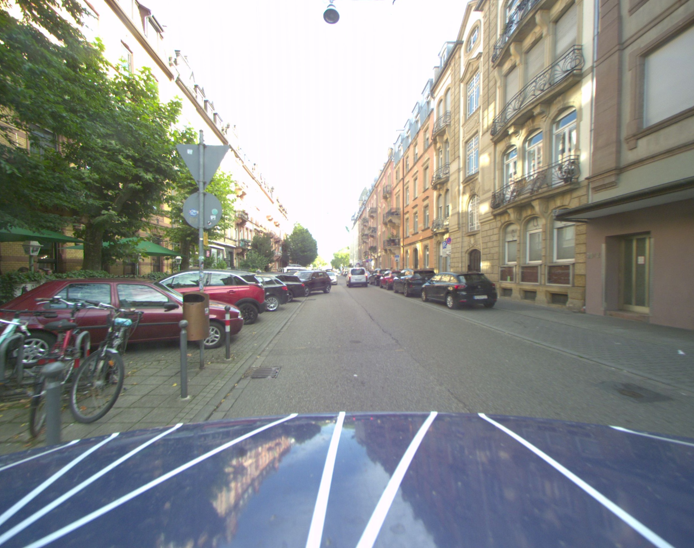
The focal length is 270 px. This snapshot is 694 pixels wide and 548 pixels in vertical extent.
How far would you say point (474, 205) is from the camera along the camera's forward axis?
1620cm

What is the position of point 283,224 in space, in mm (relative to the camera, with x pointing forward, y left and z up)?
(68695, 16289, 12460)

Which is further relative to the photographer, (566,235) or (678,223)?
(566,235)

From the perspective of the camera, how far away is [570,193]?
943 centimetres

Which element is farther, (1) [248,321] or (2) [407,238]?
(2) [407,238]

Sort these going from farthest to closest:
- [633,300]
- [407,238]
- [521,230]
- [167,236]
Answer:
[407,238] → [167,236] → [521,230] → [633,300]

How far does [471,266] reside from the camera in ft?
55.0

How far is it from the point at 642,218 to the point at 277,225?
5863 cm

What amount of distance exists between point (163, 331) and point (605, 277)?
1144 cm

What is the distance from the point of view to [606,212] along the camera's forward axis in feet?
23.3

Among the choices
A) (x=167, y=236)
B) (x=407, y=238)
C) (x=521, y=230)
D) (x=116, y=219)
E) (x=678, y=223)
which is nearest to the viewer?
(x=678, y=223)

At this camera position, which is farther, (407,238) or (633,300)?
(407,238)

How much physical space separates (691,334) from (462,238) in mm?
11419

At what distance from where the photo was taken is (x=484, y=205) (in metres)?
14.3

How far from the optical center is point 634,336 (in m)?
6.41

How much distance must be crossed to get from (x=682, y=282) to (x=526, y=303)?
5145 millimetres

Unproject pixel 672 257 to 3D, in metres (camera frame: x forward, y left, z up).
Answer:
(6.59, -7.74, 0.40)

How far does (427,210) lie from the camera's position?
23.7 m

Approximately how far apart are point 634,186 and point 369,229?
4172 centimetres

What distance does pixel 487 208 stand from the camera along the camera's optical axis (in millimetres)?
14052

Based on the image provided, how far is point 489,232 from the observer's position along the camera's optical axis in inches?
559

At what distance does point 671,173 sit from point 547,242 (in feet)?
13.1

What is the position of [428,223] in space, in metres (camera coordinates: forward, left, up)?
(23.88, -7.06, 4.36)
